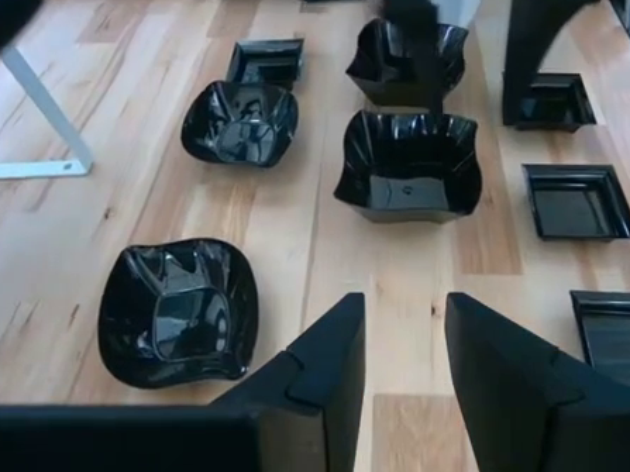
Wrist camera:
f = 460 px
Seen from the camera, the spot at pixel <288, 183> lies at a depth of 334 mm.
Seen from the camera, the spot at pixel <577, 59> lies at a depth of 385 mm.
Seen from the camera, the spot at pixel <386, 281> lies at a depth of 277 mm.
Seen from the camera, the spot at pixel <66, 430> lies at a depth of 38 mm.
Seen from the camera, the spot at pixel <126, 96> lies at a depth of 419 mm.
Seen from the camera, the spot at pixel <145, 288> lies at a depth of 272 mm.
